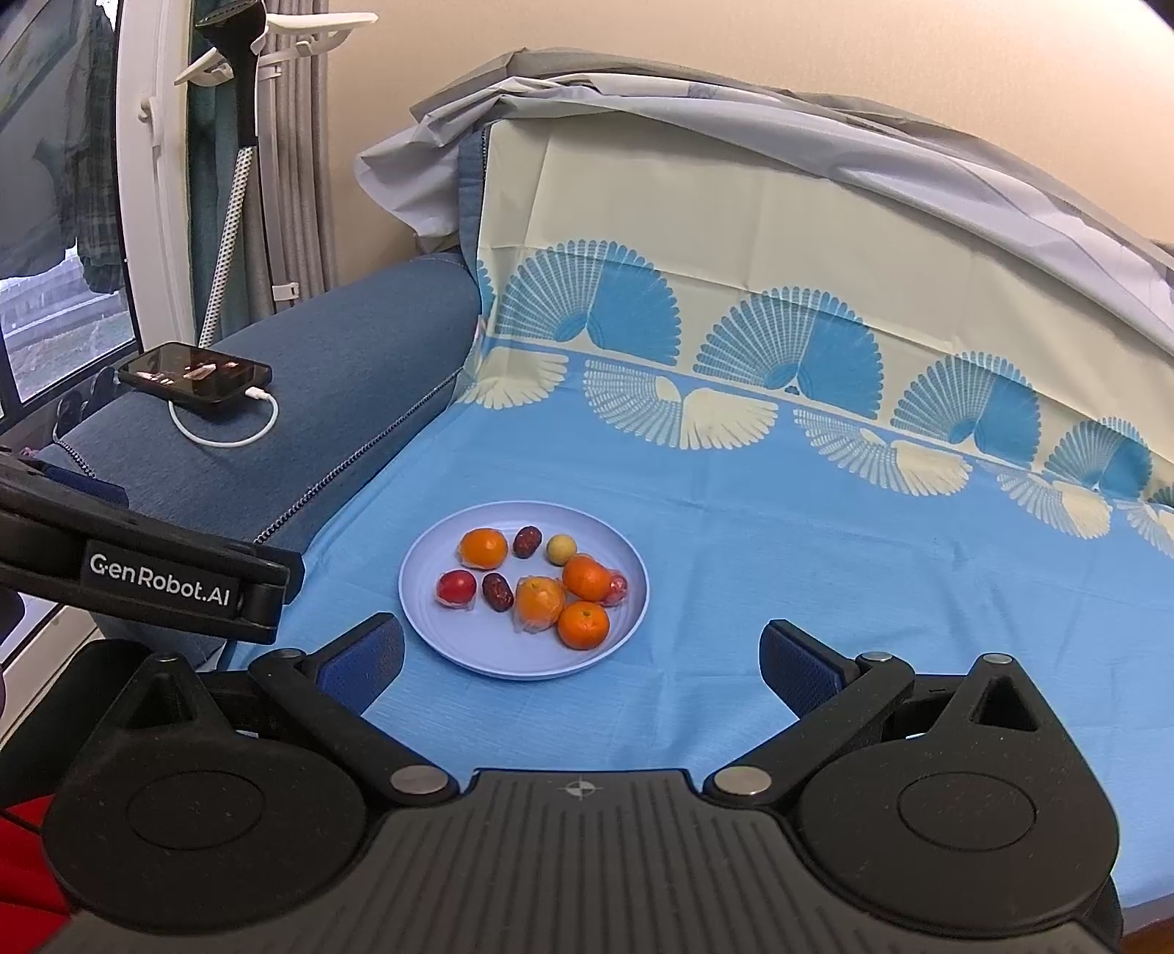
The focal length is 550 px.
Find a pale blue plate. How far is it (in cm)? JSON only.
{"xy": [478, 637], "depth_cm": 39.9}
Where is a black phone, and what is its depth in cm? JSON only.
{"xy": [202, 379], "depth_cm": 36.9}
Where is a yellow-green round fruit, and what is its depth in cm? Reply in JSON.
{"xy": [560, 541], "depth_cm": 46.6}
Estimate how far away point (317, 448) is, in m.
0.466
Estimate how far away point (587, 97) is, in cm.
63.0
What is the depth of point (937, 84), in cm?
56.1
